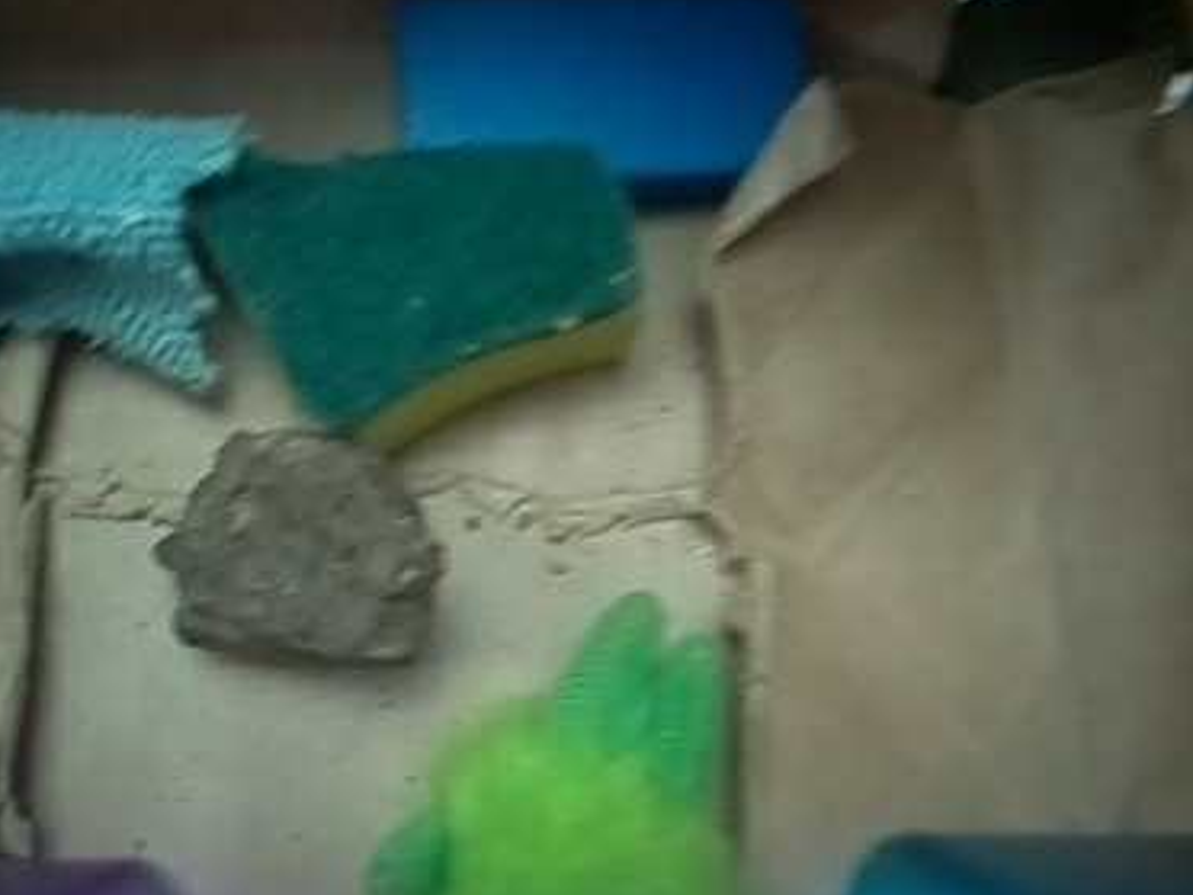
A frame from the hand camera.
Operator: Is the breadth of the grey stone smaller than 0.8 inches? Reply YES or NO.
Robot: NO.
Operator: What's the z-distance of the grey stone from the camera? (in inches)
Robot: 5.5 inches.
